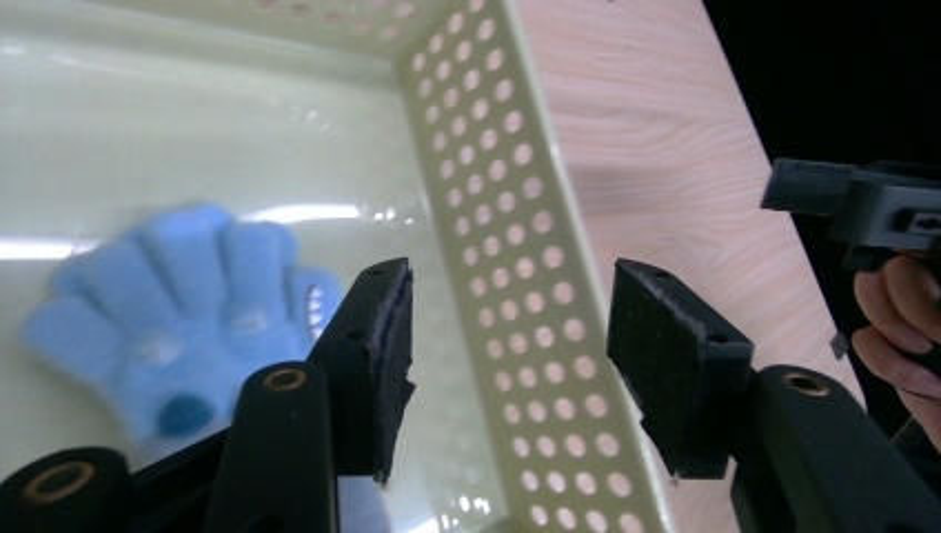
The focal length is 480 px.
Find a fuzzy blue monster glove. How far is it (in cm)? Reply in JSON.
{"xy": [185, 305], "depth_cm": 15.6}
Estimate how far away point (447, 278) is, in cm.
24.5
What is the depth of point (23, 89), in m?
0.163
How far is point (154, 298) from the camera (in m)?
0.152
